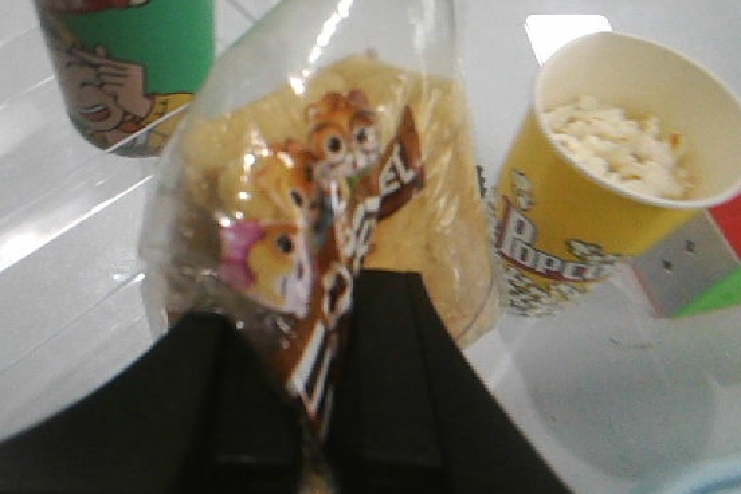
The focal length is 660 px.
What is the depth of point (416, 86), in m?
0.133
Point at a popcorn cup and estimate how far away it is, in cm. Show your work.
Location: (569, 223)
Endpoints: (539, 74), (652, 245)
Size in the image = √((652 − 539)² + (245 − 74)²) = 205 px
Actual size ≈ 10.7 cm
Depth = focal length × actual size ÷ size in the image = 660 × 10.7 ÷ 205 = 34.4 cm
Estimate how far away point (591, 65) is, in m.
0.368
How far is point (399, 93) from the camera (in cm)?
12.8
